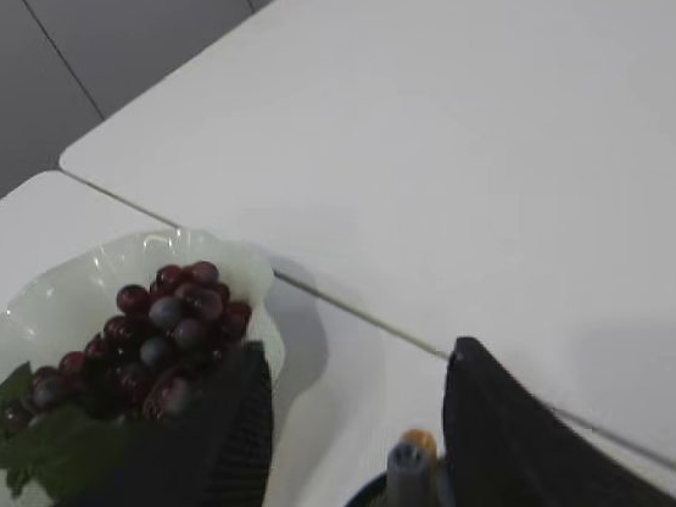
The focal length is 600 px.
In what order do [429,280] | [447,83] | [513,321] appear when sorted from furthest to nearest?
[447,83] > [429,280] > [513,321]

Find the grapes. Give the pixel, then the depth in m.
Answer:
[150, 334], 0.361 m

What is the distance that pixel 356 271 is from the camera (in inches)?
16.76

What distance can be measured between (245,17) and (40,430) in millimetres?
1146

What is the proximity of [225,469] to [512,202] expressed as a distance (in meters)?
0.374

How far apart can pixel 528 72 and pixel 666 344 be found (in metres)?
0.302

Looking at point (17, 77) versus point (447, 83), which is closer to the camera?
point (447, 83)

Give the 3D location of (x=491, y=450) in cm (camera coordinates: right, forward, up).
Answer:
(2.2, 8.8, -2.9)

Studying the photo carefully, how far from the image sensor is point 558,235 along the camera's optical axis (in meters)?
0.392

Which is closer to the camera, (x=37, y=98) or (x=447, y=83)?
(x=447, y=83)

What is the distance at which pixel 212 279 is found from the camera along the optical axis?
0.378 m

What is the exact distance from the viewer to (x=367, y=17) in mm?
713

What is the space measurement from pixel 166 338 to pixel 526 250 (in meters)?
0.232

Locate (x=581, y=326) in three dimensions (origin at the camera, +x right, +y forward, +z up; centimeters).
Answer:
(14.0, 34.1, -4.2)

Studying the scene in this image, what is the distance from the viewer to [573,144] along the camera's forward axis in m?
0.448

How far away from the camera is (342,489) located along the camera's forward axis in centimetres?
32.1

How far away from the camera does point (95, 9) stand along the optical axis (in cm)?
105.1

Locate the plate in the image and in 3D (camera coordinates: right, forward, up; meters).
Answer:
[60, 296], at (-0.196, 0.434, -0.030)

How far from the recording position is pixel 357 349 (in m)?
0.379
